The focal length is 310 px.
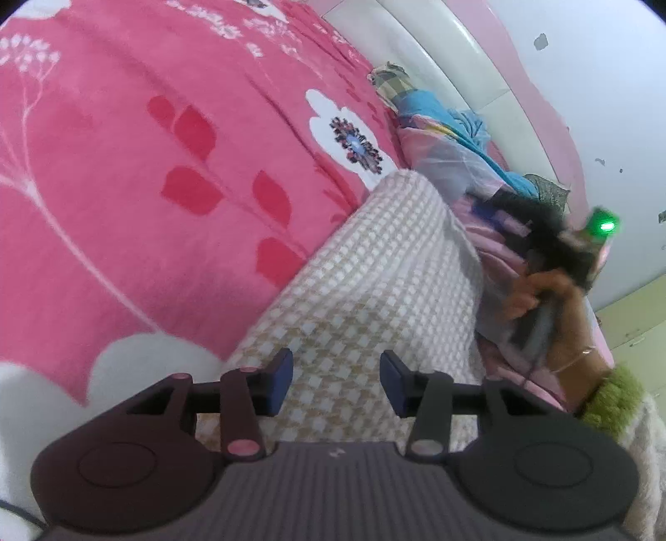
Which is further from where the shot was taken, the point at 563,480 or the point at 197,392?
the point at 197,392

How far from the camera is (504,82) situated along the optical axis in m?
0.801

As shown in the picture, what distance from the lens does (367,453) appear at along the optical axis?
5.9 cm

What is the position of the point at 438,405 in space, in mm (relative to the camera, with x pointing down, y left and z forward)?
(33, -29, 78)

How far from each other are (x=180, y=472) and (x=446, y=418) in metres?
0.064

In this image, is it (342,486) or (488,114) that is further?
(488,114)

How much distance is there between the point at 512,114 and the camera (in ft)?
2.846

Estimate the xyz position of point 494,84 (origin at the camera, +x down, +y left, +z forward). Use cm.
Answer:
(-70.0, -56.0, 81.6)

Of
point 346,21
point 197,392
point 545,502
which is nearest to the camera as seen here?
point 545,502

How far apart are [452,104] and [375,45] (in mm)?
329

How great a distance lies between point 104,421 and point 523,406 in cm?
11.5

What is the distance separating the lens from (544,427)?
0.058 metres

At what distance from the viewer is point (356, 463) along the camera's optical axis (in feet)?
0.184

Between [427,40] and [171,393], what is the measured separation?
1.147 metres

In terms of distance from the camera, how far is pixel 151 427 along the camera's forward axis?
2.39 inches

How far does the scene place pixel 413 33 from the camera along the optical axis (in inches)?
29.80

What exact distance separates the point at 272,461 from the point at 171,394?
0.048m

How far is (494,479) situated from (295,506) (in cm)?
3.8

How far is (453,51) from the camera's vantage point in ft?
2.542

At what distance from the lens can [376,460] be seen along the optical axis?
0.057 meters

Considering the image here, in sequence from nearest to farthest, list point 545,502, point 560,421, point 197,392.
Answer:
1. point 545,502
2. point 560,421
3. point 197,392

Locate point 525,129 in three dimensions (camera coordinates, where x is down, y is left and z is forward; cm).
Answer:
(-57.6, -70.7, 88.6)

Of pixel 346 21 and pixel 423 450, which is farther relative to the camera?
pixel 346 21
